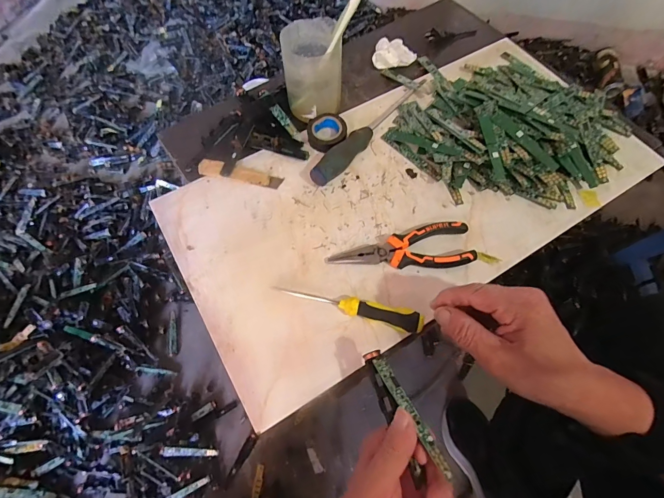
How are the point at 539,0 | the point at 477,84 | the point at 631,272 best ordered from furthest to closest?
the point at 539,0 → the point at 631,272 → the point at 477,84

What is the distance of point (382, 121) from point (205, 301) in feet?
1.082

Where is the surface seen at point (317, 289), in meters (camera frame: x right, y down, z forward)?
(-0.016, 0.043, 0.372)

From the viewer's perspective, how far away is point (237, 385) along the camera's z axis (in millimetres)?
331

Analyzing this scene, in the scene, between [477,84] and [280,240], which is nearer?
[280,240]

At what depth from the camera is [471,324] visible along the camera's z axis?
0.281 meters

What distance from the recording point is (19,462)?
0.620m

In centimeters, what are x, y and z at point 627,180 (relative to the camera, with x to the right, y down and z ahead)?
(37.4, -8.7, 44.0)

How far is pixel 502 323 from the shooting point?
0.271m

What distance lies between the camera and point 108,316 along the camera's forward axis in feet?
2.414

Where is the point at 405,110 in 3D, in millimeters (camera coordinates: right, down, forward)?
(103, -192, 484)

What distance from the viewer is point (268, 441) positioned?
2.281ft

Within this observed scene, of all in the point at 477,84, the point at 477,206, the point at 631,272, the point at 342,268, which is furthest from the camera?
the point at 631,272

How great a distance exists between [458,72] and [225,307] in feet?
1.553

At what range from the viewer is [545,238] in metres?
0.409

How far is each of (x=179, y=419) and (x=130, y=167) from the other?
0.675 m

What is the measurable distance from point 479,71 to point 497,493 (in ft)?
2.138

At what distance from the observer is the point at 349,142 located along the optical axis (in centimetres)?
43.1

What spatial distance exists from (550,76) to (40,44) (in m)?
1.454

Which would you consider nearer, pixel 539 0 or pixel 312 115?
pixel 312 115

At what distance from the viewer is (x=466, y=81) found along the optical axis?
1.679ft

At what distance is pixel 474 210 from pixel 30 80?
135.6 cm

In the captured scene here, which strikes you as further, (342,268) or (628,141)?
(628,141)
